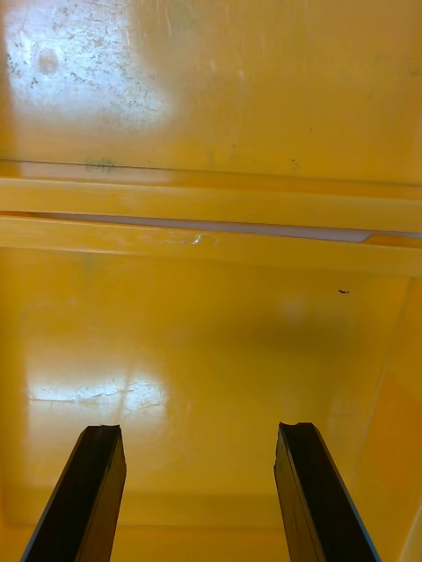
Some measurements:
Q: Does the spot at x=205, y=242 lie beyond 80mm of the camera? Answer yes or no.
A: yes
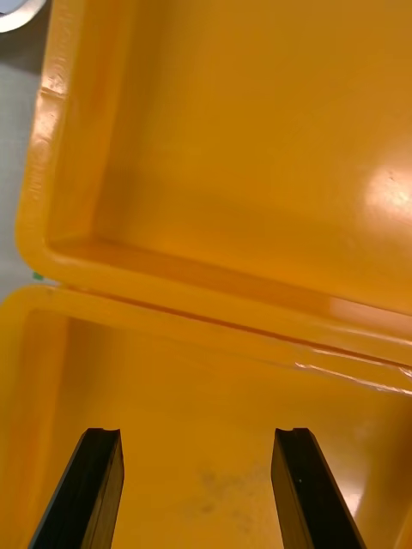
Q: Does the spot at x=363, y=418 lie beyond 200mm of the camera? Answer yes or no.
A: yes
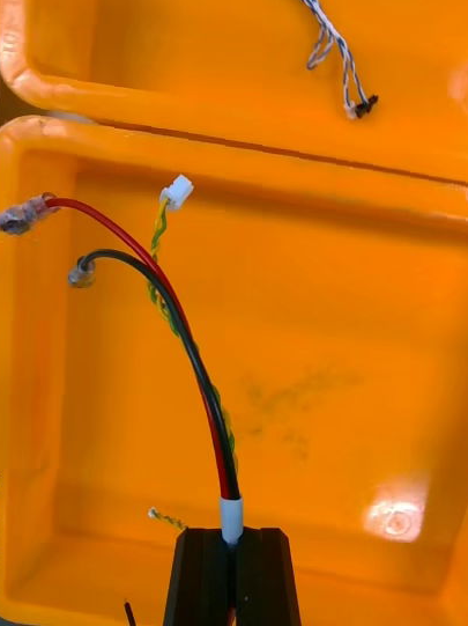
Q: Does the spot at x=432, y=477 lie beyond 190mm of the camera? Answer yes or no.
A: yes
